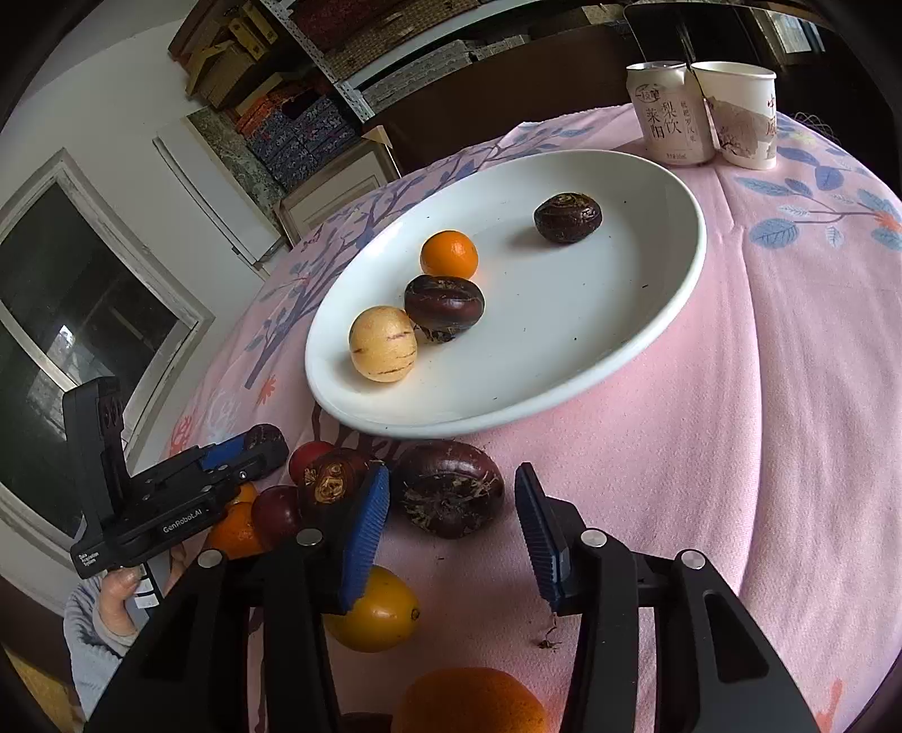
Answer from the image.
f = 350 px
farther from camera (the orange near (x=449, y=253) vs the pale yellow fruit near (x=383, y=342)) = orange
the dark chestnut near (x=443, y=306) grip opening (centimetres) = 4
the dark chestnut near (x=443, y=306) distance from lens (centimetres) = 17
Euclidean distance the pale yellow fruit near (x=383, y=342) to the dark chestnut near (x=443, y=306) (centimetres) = 3
